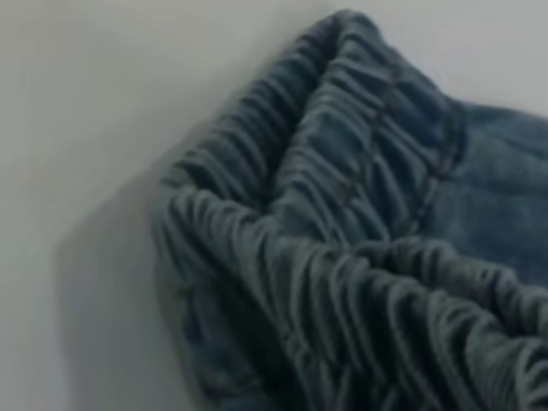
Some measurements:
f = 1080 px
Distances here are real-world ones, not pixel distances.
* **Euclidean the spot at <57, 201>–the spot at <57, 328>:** 2.9 centimetres
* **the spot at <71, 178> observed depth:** 23.5 centimetres
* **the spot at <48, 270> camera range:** 22.2 centimetres
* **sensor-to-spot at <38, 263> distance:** 22.1 centimetres
